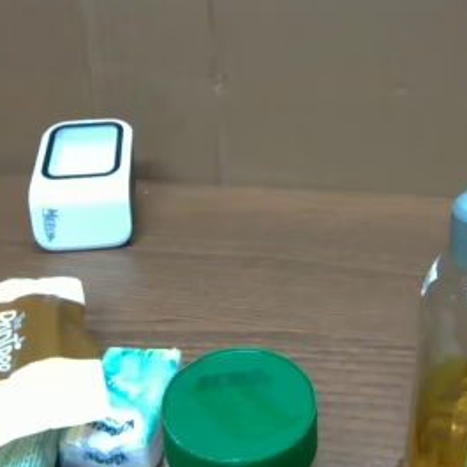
will need to grip the white barcode scanner, how wide is it
Report lengths in centimeters. 9.0 cm.
Find the distance between the green-lidded jar at pixel (238,400) and the camera. Report lengths in centimeters. 23.3 cm.
